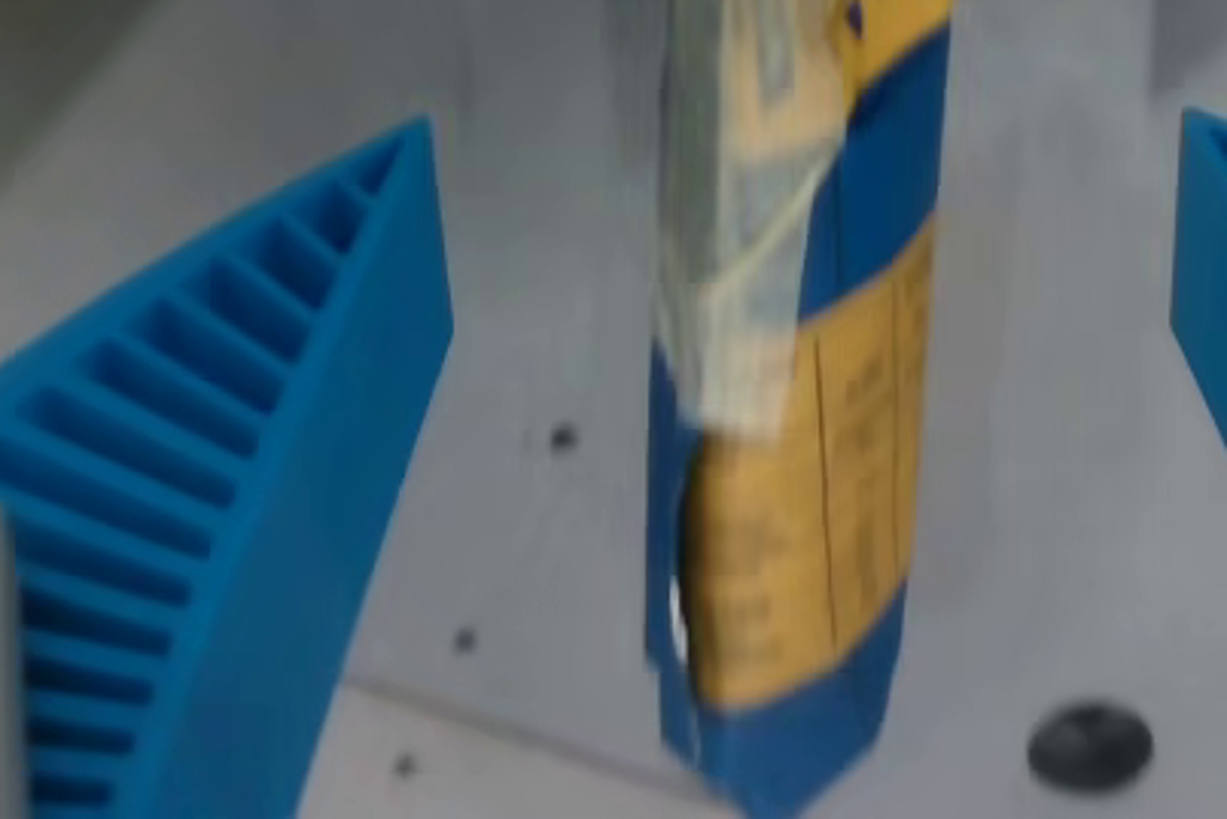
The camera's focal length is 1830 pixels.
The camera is 20 cm above the work surface.
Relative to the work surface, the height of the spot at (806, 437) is 3 cm.
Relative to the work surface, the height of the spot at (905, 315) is 2 cm.
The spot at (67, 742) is 13 cm above the work surface.
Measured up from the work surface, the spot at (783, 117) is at 4 cm.
